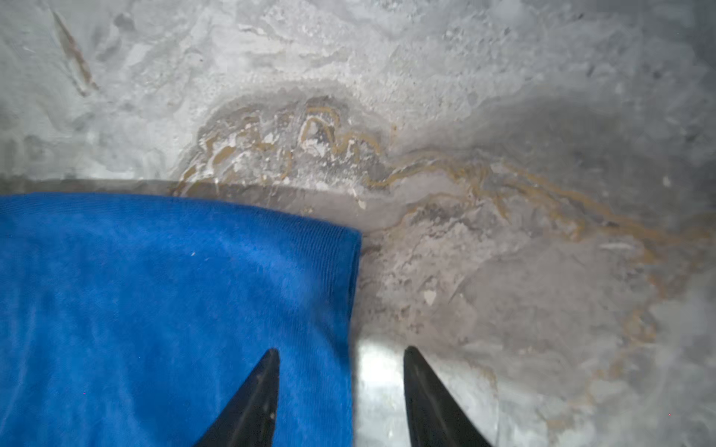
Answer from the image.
Q: The blue cloth @ x=153, y=292 - right of the hand or not?
A: No
Q: How far must you still advance to be level with the blue cloth @ x=153, y=292? Reply in plain English.
A: Estimated 43 mm.
